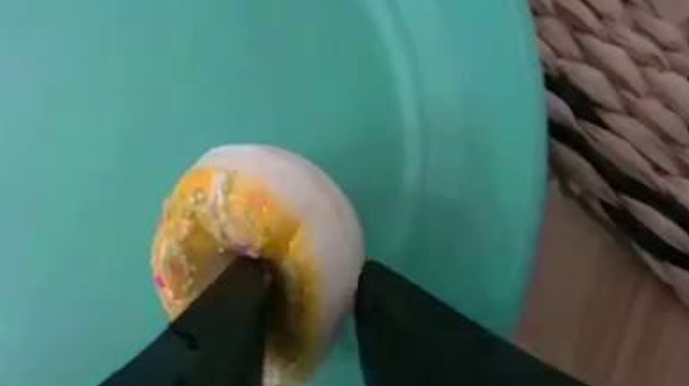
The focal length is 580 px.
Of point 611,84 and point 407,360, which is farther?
point 611,84

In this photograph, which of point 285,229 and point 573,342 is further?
point 573,342

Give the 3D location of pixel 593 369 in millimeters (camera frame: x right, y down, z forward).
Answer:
(46, 33, 118)

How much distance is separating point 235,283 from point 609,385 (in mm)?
75

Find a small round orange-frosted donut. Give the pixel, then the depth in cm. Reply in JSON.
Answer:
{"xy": [303, 234], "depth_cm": 9.6}

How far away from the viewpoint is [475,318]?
0.348ft

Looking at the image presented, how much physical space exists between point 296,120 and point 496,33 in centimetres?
4.5

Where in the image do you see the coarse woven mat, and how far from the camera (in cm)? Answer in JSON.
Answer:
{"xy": [688, 124], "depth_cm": 11.5}

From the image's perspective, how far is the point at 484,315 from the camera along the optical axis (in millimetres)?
105

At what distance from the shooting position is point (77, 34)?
14.4 cm

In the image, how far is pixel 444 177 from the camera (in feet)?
0.386

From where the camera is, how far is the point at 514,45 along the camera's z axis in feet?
0.351

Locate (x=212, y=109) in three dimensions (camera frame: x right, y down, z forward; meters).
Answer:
(-0.032, -0.020, 0.135)

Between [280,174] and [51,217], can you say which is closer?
[280,174]

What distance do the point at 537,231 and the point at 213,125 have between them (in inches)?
2.90

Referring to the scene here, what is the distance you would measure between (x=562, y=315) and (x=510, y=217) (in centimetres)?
2.7

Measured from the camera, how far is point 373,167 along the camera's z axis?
0.126 meters

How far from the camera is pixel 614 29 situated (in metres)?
0.118

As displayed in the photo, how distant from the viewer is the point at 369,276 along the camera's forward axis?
101 mm
